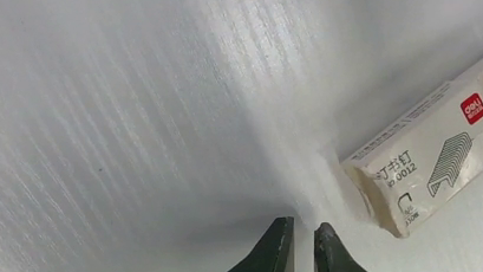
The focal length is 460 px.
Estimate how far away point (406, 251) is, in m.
0.174
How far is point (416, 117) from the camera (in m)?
0.153
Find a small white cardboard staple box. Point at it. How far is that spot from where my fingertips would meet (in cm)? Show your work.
Where the fingertips would meet: pixel (301, 234), depth ~ 14.9 cm
Small white cardboard staple box: pixel (441, 144), depth ~ 15.0 cm
Forward = object depth - fingertip depth = 15.0 - 14.9 = 0.1 cm
Right of the fingertips ~ 4.5 cm
Down from the fingertips ~ -2.9 cm
Total distance = sqrt(forward**2 + right**2 + down**2) = sqrt(0.1**2 + 4.5**2 + (-2.9)**2) = 5.4 cm
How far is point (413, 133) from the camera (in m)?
0.147
